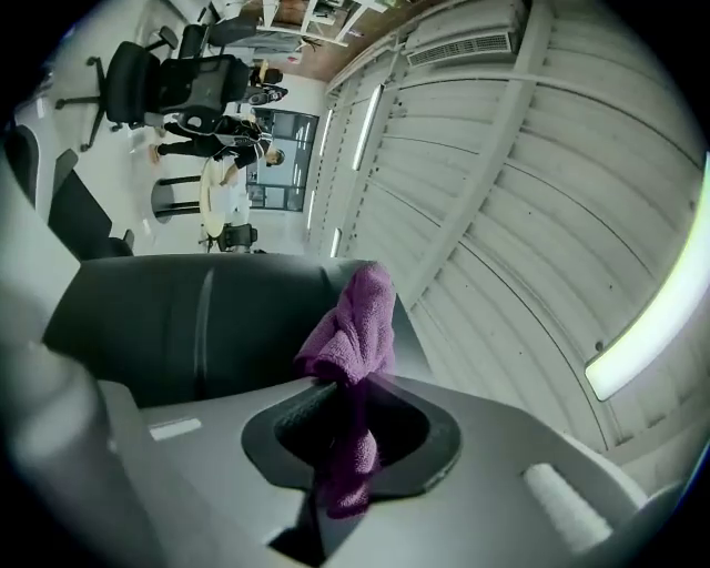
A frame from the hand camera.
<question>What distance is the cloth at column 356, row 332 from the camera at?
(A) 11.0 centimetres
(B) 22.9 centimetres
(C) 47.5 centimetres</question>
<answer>(A) 11.0 centimetres</answer>
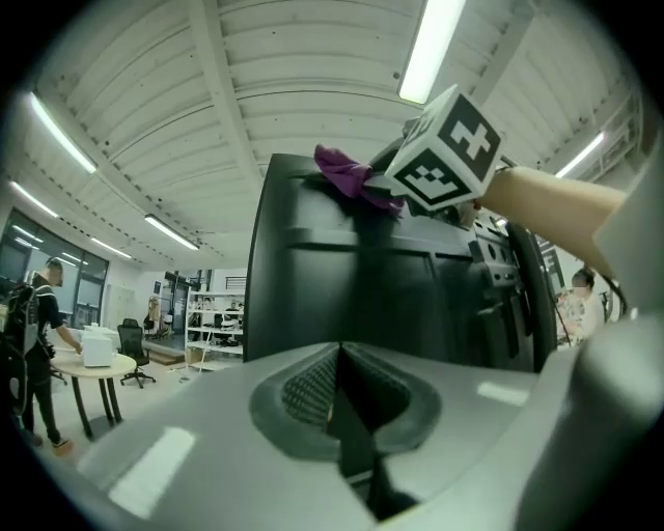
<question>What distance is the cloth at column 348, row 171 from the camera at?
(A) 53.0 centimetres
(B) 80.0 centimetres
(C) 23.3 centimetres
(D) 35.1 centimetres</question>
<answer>(C) 23.3 centimetres</answer>
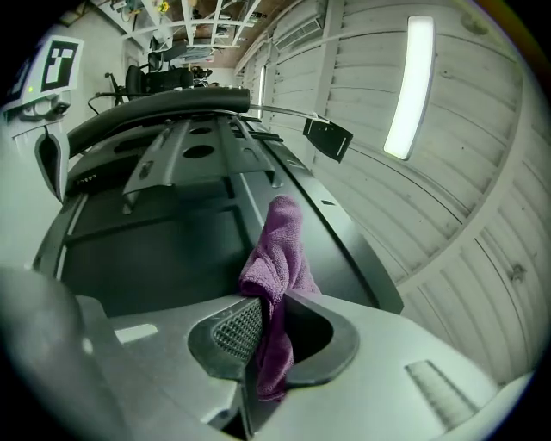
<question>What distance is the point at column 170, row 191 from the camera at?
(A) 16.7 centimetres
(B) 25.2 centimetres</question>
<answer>(A) 16.7 centimetres</answer>
